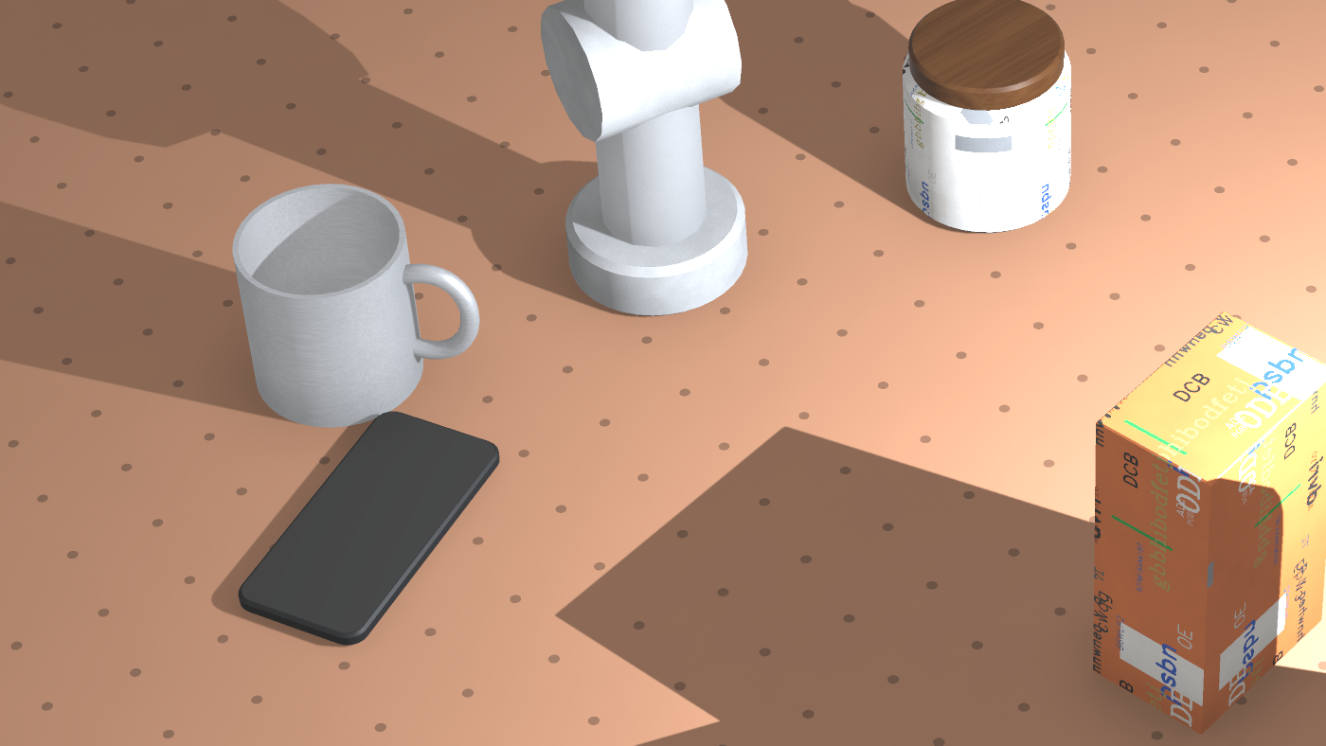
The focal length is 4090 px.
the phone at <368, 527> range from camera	2.07m.
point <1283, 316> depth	2.15m.
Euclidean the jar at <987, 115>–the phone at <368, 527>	0.39m.
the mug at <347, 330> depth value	2.09m.
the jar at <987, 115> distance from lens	2.15m.
